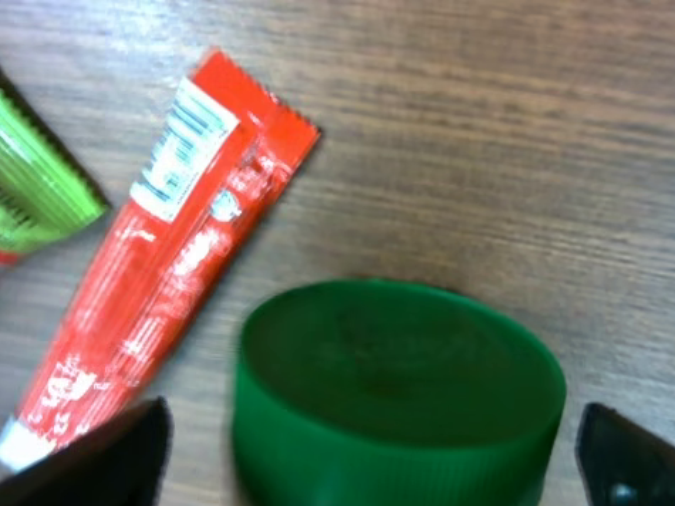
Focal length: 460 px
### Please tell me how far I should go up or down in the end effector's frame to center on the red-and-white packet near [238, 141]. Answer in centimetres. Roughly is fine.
up 5

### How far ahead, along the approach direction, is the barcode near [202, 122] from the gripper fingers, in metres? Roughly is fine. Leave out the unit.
0.05

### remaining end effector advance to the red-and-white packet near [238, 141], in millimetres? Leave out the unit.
46

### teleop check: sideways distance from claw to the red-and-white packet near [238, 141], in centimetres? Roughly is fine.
left 3

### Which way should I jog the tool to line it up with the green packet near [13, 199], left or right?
left

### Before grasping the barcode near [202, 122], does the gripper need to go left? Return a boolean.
True

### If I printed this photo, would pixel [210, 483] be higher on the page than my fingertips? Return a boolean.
False

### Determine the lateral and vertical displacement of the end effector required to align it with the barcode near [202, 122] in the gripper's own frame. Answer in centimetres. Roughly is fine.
left 4 and up 5

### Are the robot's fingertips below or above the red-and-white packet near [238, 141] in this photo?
Below

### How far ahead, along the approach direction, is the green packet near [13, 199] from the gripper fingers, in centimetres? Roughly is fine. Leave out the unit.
4

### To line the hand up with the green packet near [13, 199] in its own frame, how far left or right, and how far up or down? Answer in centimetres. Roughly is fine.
left 10 and up 3

